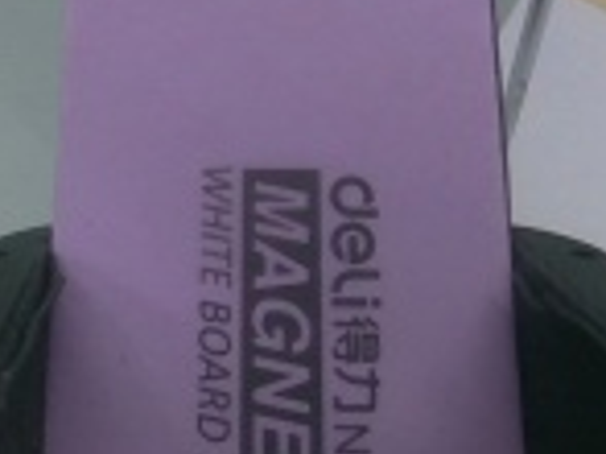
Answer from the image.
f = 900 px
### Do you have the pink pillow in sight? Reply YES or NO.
NO

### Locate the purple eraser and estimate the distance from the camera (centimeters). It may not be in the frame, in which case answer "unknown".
(282, 365), 8.1cm

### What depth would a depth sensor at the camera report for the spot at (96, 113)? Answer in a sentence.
It's roughly 8.5cm from the lens.

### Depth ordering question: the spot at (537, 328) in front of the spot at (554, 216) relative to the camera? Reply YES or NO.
YES

